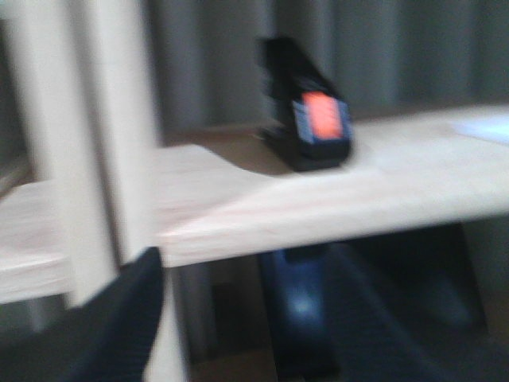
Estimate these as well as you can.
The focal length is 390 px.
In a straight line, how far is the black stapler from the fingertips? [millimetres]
~155 millimeters
